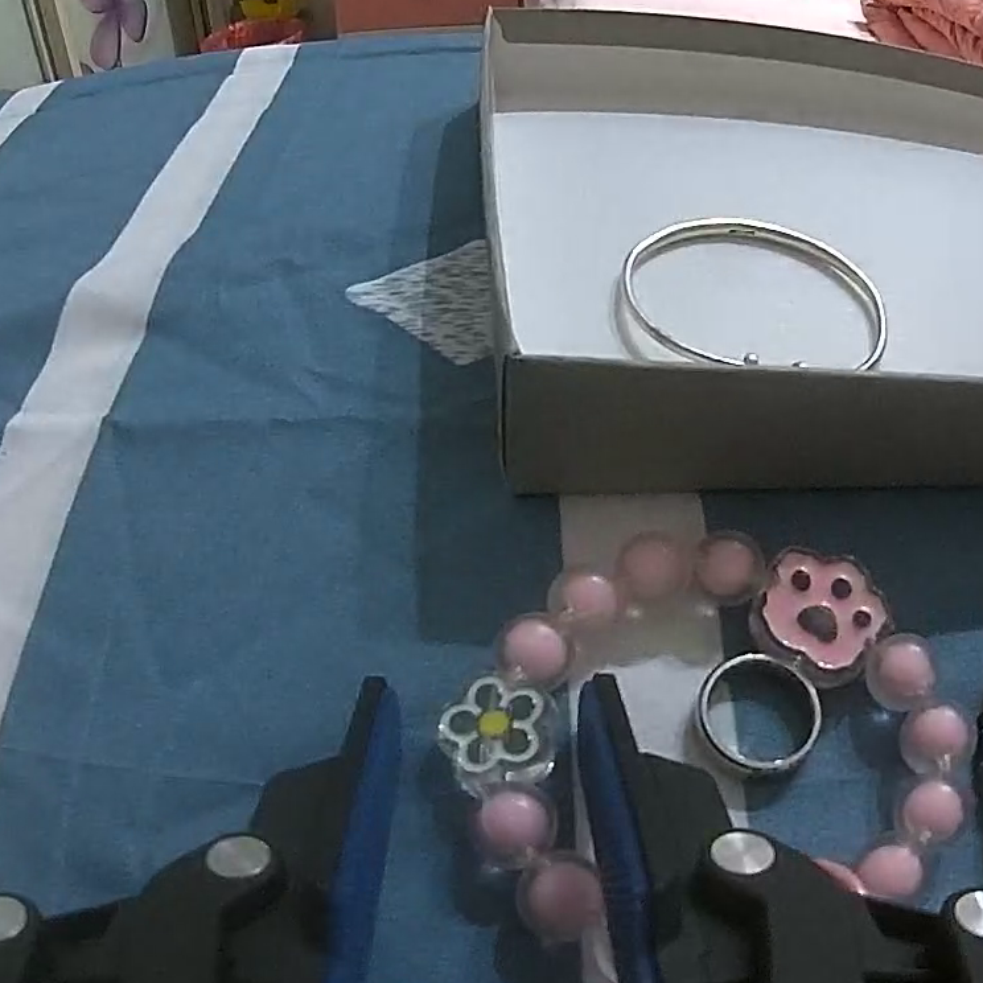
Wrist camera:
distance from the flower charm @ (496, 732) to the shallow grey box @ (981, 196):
26.5 centimeters
